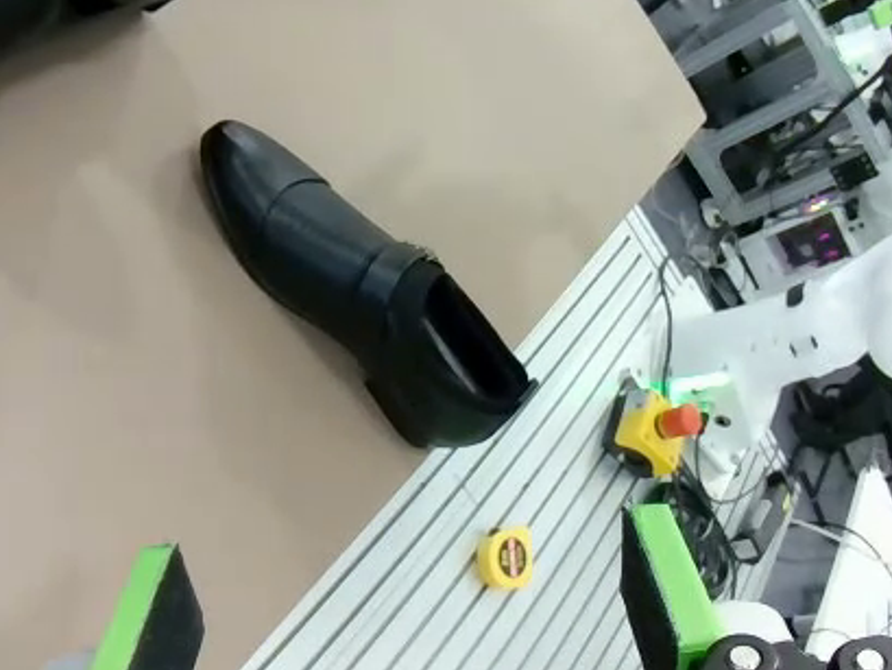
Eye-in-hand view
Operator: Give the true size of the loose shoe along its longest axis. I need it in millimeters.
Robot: 270
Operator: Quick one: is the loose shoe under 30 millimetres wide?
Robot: No
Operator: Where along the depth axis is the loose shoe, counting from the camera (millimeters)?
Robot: 481
